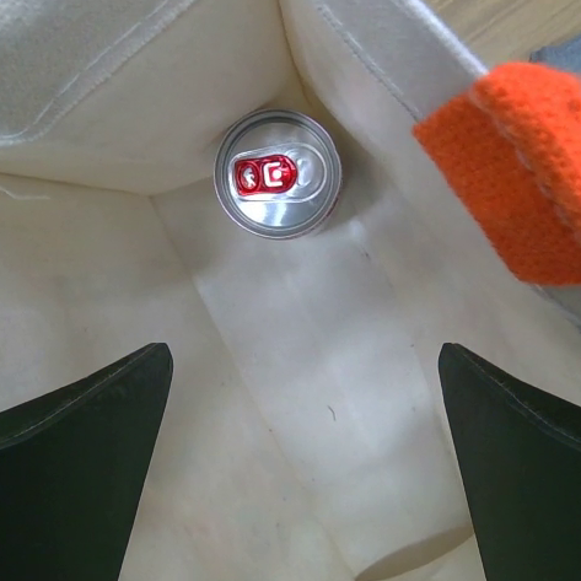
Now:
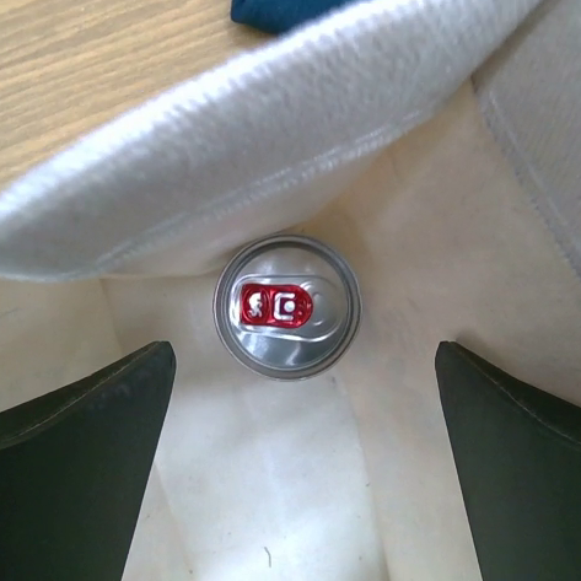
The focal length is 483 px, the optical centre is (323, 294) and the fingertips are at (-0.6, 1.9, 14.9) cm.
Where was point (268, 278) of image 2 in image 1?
[253, 153]
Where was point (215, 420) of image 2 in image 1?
[260, 293]
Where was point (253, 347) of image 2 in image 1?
[256, 214]
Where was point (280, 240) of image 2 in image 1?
[258, 118]
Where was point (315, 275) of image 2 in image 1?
[293, 143]
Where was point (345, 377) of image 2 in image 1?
[376, 249]
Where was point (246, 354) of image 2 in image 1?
[251, 222]
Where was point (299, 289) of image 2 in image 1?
[282, 157]
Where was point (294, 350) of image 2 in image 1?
[290, 211]
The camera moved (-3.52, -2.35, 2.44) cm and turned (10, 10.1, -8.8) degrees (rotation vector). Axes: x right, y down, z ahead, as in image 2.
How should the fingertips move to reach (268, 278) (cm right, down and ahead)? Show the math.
Same point in image 1: (253, 153)
Lens distortion: small
With the camera's turn undone = (253, 153) rotated by (-10, -10.1, 8.8) degrees = (184, 222)
Shift in x = 184 − 268 = -84 px
Pixels from centre = 184 − 323 = -139 px
Depth = (focal length × move right − pixels from centre × move ahead) / shift = (483 × (-3.52) − (-139) × 2.44) / (-84) = (-1700.16 − (-339.16)) / (-84) = -1361 / (-84) = 16.2 cm
Right of the camera = (x − centre x) × depth / focal length = (268 − 323) × 16.2 / 483 = -1.8 cm
Down from the camera = (y − centre y) × depth / focal length = (278 − 294) × 16.2 / 483 = -0.5 cm
Offset = (right, down, depth) − fingertips = (-1.8, -0.5, 16.2) − (-0.6, 1.9, 14.9) = (-1.2, -2.4, 1.3) cm
Between the fingers? no
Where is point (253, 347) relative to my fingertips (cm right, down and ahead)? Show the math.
Same point in image 1: (256, 214)
Lens distortion: small
With the camera's turn undone = (256, 214) rotated by (-10, -10.1, 8.8) degrees = (175, 281)
Shift in x = 175 − 253 = -78 px
Pixels from centre = 175 − 323 = -148 px
Depth = (focal length × move right − pixels from centre × move ahead) / shift = (483 × (-3.52) − (-148) × 2.44) / (-78) = (-1700.16 − (-361.12)) / (-78) = -1339.04 / (-78) = 17.2 cm
Right of the camera = (x − centre x) × depth / focal length = (253 − 323) × 17.2 / 483 = -2.5 cm
Down from the camera = (y − centre y) × depth / focal length = (347 − 294) × 17.2 / 483 = 1.9 cm
Offset = (right, down, depth) − fingertips = (-2.5, 1.9, 17.2) − (-0.6, 1.9, 14.9) = (-1.9, 0.0, 2.3) cm
Between the fingers? maybe
